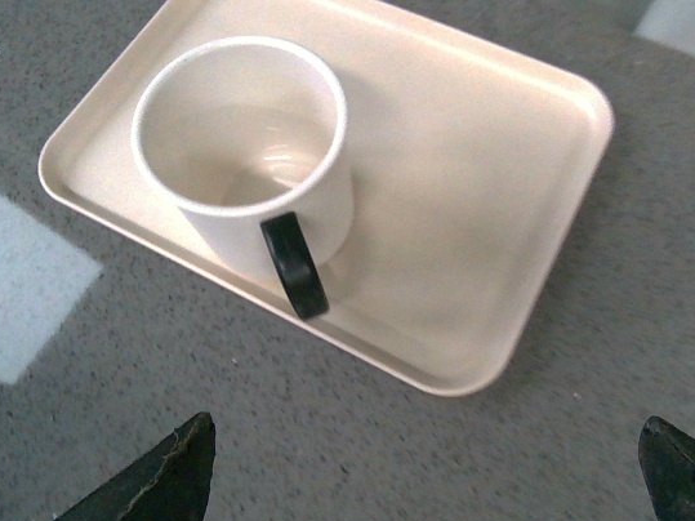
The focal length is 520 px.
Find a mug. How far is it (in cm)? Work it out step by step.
Pixel: (240, 123)
Endpoints: (176, 59), (345, 236)
Size in the image = √((345 − 176)² + (236 − 59)²) = 245 px
Real size ≈ 11.5 cm
Distance = focal length × real size ÷ size in the image = 520 × 11.5 ÷ 245 = 24.4 cm
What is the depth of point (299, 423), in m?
0.269
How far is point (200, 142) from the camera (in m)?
0.260
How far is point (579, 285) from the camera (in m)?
0.291
